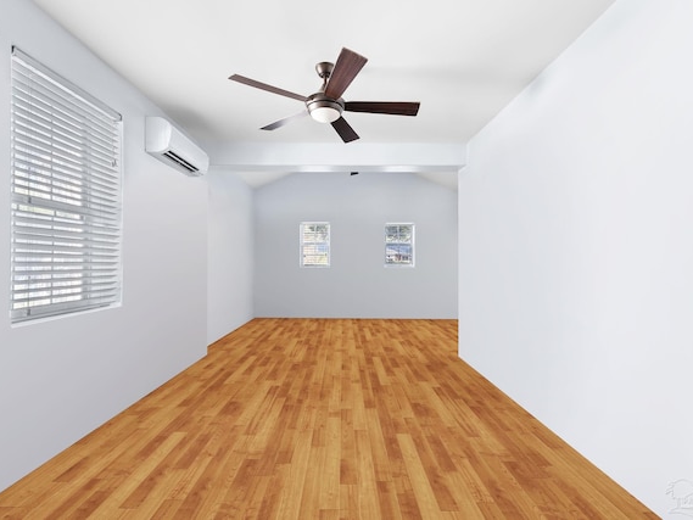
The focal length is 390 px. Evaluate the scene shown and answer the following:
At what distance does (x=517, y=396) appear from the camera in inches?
123

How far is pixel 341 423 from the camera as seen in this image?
105 inches

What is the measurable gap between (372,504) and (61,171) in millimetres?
2515

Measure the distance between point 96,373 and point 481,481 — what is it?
2.43 m

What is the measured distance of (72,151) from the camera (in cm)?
242

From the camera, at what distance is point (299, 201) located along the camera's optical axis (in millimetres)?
8188

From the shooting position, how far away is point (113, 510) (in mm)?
1693

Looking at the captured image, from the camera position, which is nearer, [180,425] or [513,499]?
[513,499]

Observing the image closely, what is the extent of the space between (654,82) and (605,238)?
77 centimetres

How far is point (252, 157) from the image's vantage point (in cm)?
450

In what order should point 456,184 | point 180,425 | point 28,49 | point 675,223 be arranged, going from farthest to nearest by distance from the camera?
point 456,184
point 180,425
point 28,49
point 675,223

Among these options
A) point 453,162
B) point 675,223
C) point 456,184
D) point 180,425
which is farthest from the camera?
point 456,184

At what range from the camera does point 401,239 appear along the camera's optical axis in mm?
8181

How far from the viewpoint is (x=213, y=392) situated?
3300 mm

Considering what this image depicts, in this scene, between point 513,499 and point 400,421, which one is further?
point 400,421

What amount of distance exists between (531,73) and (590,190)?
113cm

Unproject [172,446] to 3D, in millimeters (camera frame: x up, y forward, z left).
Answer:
(-1111, 2314, 1039)

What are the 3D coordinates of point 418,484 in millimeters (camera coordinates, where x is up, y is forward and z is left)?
(-1107, 1926, -355)

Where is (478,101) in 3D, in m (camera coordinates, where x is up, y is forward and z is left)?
(1.36, 3.34, -1.13)

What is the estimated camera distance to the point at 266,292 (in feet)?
26.8

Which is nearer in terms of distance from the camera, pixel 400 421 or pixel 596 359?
pixel 596 359

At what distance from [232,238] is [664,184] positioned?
5.92m

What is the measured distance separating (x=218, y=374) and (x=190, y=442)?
1.53m
